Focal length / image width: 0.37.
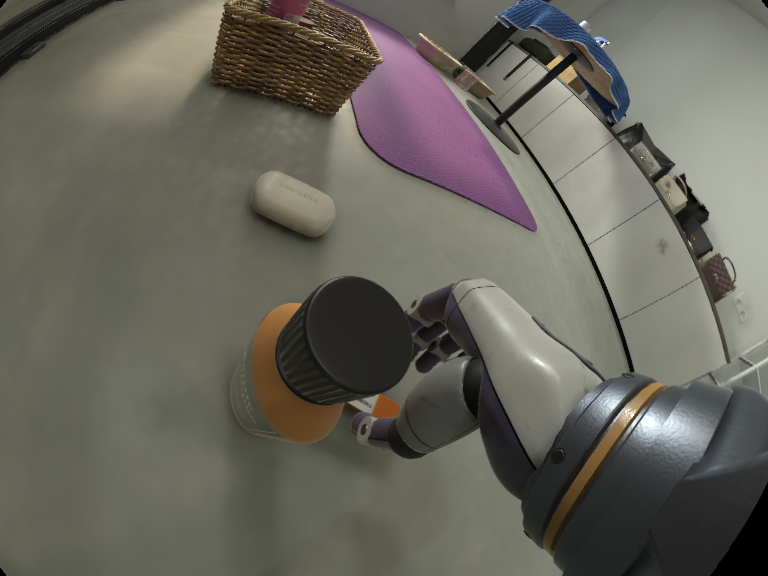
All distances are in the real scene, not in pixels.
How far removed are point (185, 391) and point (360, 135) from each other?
42.9 cm

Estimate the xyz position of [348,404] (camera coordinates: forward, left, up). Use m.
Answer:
(0.210, 0.028, -0.091)

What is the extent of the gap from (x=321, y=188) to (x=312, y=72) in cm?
18.5

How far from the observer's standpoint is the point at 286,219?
9.82 inches

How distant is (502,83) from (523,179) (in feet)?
3.989

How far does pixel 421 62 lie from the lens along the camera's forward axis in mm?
1098

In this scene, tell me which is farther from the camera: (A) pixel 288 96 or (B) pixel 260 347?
(A) pixel 288 96

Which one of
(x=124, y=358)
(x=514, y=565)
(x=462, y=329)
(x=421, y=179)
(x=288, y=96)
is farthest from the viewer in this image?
(x=421, y=179)

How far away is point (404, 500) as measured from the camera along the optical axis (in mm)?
208

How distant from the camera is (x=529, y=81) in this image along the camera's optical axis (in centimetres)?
137.2

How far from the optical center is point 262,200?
0.235 meters

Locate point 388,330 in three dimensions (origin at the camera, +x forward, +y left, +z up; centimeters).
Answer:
(7.0, -0.1, -1.0)

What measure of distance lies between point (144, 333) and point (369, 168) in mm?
352

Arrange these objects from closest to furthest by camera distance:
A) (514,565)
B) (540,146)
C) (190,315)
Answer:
(190,315) < (514,565) < (540,146)

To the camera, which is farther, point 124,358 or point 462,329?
point 124,358

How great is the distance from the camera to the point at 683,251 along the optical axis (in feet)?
2.444

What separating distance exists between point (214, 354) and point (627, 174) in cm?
163.7

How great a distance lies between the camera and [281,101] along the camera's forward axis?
35.3 cm

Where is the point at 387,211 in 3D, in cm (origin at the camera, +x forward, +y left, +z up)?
(37.0, -0.5, 10.1)

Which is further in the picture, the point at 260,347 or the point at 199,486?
the point at 199,486

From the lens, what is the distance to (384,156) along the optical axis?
42.3 cm

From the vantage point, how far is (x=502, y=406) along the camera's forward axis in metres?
0.072

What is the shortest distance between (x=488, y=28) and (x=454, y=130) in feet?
5.834
